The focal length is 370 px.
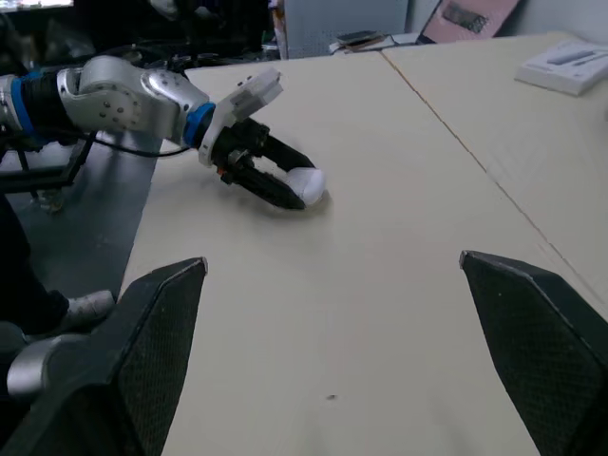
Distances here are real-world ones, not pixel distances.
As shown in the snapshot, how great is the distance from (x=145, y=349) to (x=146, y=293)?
0.040ft

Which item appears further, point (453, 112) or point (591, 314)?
point (453, 112)

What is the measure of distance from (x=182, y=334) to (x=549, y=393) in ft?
0.25

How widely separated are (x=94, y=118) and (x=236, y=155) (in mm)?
146

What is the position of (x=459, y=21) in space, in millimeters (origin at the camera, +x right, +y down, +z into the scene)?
(424, -570, 990)

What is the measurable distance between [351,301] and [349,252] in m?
0.06

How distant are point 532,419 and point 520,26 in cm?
108.2

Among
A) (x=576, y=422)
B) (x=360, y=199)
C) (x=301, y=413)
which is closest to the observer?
(x=576, y=422)

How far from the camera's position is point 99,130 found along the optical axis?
375 millimetres

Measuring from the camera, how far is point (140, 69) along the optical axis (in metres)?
0.38

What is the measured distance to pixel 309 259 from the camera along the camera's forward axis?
0.35 m

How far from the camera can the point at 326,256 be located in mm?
347

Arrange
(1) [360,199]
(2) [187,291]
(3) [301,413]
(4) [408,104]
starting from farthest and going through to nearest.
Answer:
(4) [408,104] > (1) [360,199] > (3) [301,413] > (2) [187,291]

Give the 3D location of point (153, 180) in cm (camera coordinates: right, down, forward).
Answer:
(-18.1, -6.3, 44.9)

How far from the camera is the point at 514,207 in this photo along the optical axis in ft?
1.26

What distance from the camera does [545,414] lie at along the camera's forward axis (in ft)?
0.23

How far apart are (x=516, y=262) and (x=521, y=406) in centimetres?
3.1

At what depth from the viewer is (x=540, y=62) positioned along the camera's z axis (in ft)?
1.98

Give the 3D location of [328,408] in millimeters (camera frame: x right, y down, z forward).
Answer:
(17, 118, 246)

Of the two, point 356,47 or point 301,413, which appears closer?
point 301,413

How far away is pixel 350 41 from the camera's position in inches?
43.03

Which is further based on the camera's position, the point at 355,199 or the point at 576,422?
the point at 355,199

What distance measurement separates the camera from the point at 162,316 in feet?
0.24
